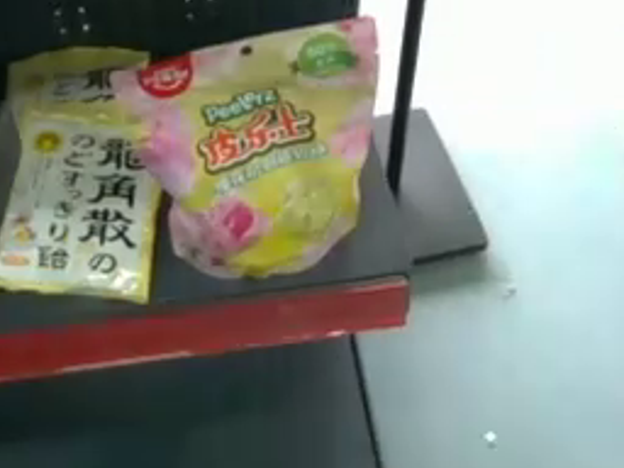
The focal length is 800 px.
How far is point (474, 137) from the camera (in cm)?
138.7
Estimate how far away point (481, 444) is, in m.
1.082
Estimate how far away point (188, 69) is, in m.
0.505
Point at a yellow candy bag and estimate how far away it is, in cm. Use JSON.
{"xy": [249, 108], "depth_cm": 53.3}
